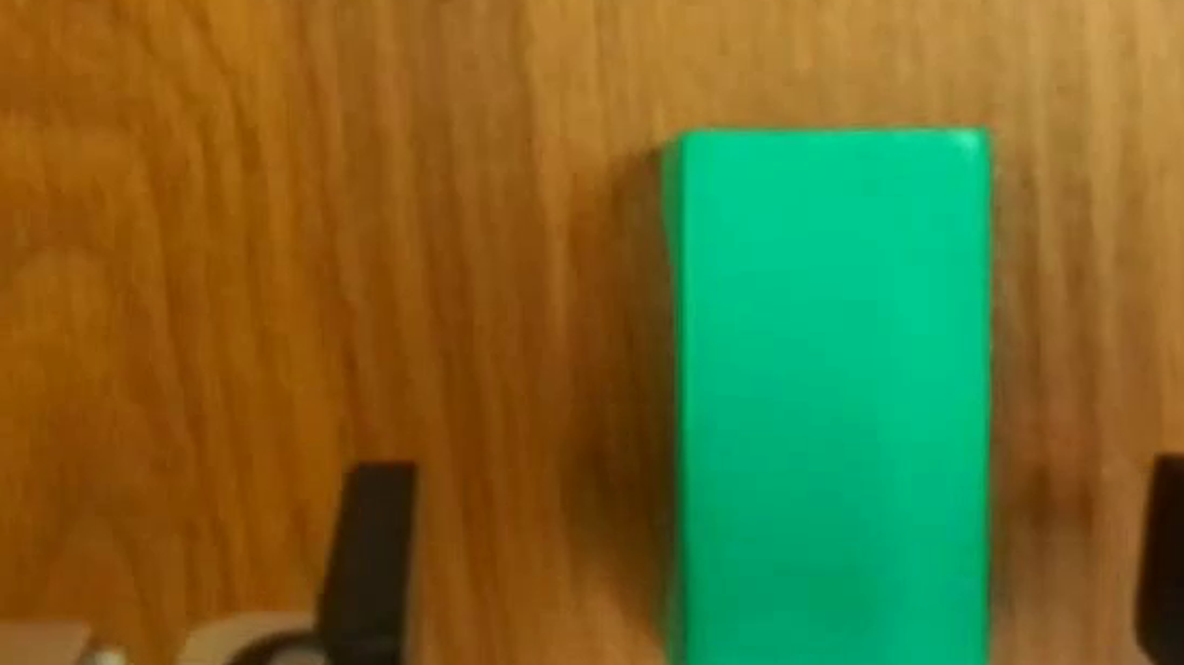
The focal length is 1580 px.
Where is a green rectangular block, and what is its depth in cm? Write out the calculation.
Location: (824, 219)
Edges: (677, 438), (988, 438)
Size in the image = 988 - 677 = 311 px
Actual size ≈ 3.1 cm
Depth = focal length × actual size / size in the image = 1580 × 3.1 / 311 = 15.7 cm
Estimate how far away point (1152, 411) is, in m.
0.19
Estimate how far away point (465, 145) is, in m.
0.19
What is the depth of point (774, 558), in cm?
16.3
